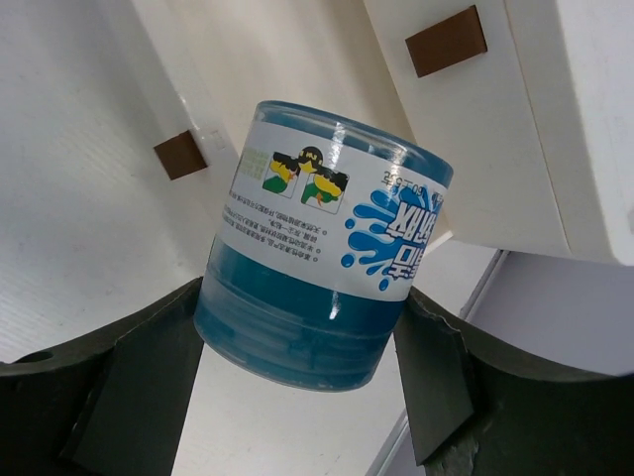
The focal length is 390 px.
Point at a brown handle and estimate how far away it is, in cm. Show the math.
Location: (454, 40)
Edge pixels: (411, 55), (481, 27)
Size in the image = sqrt((481 - 411)^2 + (55 - 27)^2) = 75 px
Real size: about 3.6 cm
Distance = focal length * real size / size in the image = 390 * 3.6 / 75 = 18.7 cm
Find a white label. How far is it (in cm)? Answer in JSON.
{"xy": [324, 212], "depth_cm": 9.8}
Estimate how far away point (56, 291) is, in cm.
27.9
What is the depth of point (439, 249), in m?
0.477
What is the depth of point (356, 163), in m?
0.097
